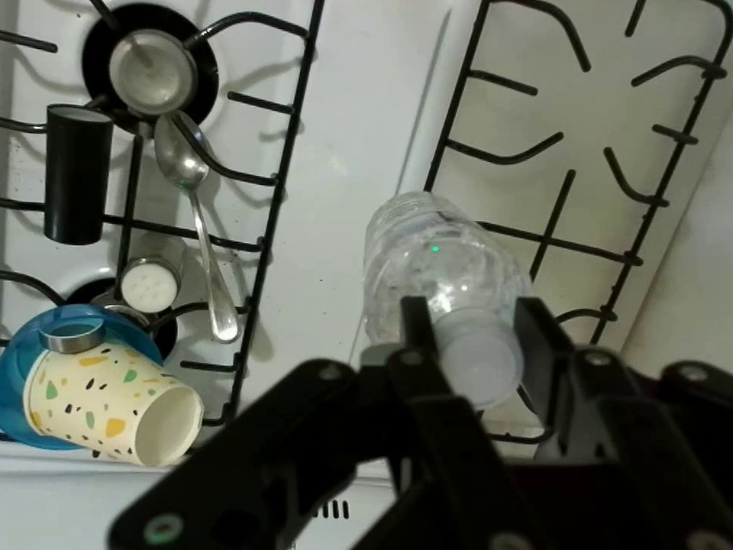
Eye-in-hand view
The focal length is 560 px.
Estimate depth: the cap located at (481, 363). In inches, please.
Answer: about 6.3 inches
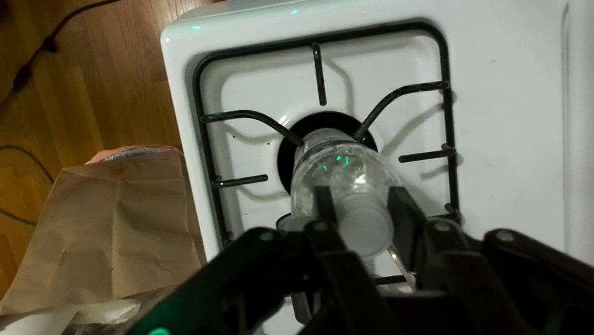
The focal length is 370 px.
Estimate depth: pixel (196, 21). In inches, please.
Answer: about 13.2 inches
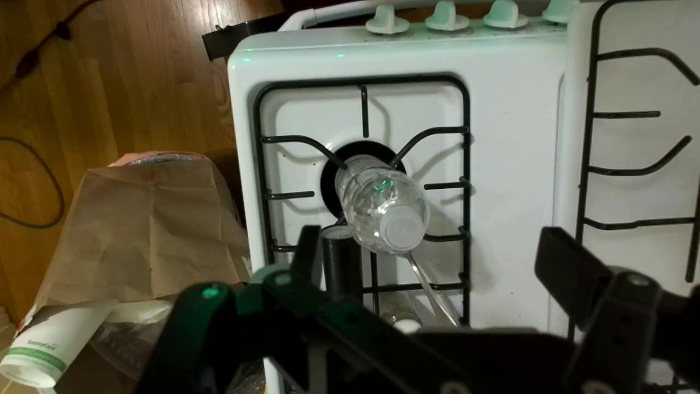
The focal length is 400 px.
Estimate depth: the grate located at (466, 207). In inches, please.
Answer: about 18.2 inches
